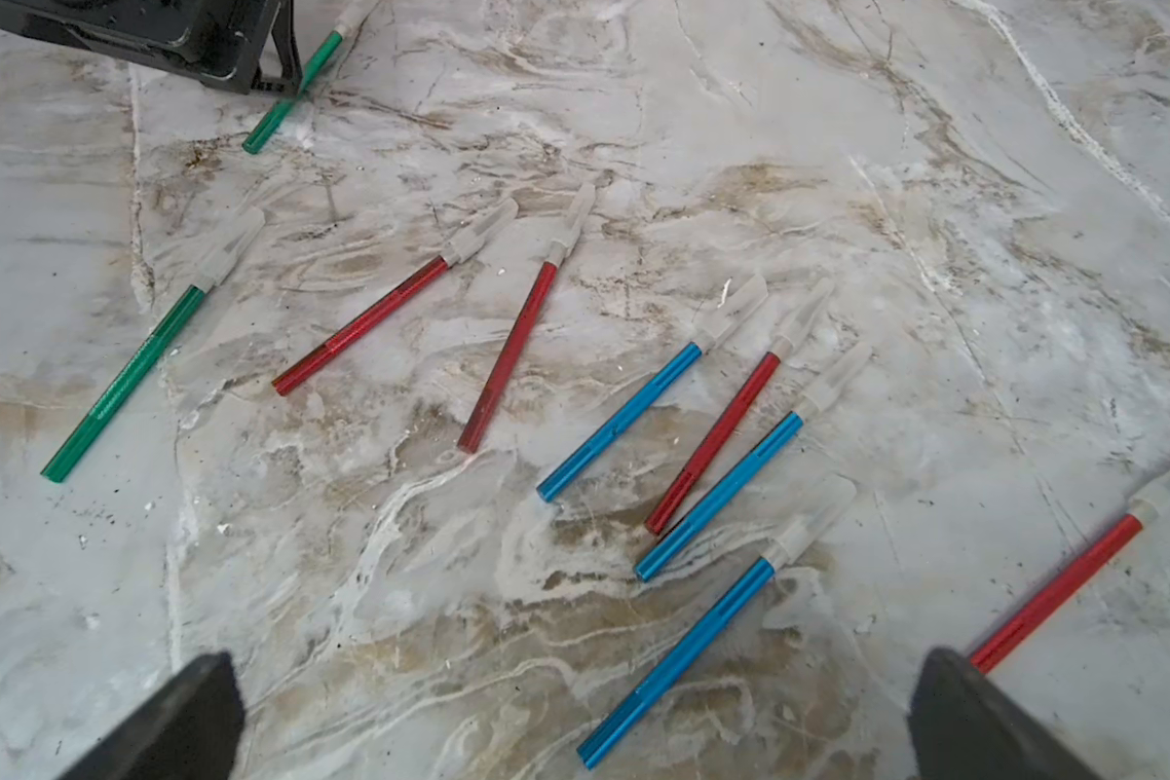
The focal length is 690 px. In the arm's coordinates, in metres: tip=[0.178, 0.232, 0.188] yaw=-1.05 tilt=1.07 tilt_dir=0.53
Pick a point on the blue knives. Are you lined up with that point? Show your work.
Blue knives: pixel (672, 663)
Where the gripper would land if it went straight down: (593, 765)
Error right in the picture ≈ 0.029 m
Error up in the picture ≈ 0.029 m
Picture right, in the arm's axes = (cos(yaw), sin(yaw)) = (cos(-1.05), sin(-1.05)) = (0.498, -0.867)
Picture up, in the arm's axes = (-sin(yaw), cos(yaw)) = (0.867, 0.498)
Move = error right × picture right + error up × picture up = 0.029 × (0.498, -0.867) + 0.029 × (0.867, 0.498) = (0.040, -0.011) m
Target = tip + move = (0.178, 0.232) + (0.040, -0.011) = (0.218, 0.221) m
Length of the move = √(0.040² + (-0.011)²) = 0.041 m
Lined up (within 0.02 m)? 0.041 ≥ 0.02, so no
